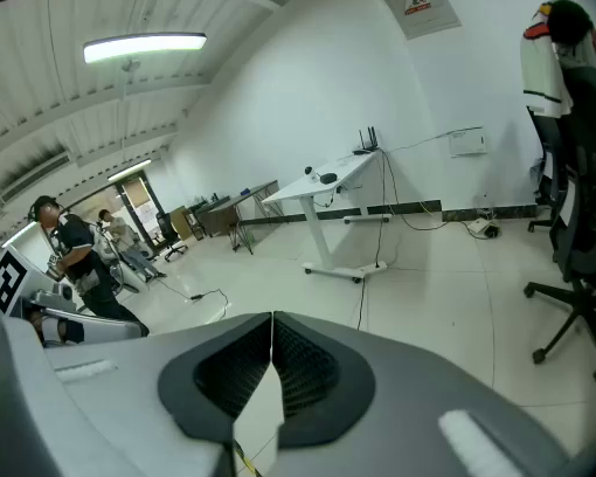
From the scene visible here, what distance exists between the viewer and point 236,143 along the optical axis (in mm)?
2472

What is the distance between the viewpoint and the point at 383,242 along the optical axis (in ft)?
5.015

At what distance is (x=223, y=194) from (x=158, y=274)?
2034 millimetres

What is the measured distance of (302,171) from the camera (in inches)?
86.60

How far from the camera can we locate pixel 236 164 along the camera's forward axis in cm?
273.8

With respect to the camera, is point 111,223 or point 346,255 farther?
point 111,223

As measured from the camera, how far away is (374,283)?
1190mm

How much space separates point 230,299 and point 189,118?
138.33 inches

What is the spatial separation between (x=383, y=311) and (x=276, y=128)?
224.0 centimetres

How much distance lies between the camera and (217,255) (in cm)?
263.7

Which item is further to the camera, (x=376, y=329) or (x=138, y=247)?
(x=138, y=247)

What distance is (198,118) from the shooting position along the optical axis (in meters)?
2.572

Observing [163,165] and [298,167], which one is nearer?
[298,167]

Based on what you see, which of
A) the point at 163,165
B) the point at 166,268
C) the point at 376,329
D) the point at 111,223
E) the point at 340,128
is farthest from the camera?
the point at 163,165

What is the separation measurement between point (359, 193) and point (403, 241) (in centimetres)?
74.5

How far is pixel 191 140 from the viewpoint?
9.977 ft

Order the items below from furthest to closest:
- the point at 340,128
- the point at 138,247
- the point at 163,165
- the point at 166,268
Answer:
the point at 163,165, the point at 166,268, the point at 138,247, the point at 340,128

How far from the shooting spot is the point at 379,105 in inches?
52.34

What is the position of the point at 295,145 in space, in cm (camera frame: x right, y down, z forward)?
(-1.8, -115.2, 203.2)

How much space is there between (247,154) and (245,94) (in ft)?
2.953

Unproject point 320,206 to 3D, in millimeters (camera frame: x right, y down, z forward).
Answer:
(309, -429, 2350)

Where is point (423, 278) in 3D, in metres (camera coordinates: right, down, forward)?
(0.829, 0.270, 1.051)

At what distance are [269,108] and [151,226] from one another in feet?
14.573
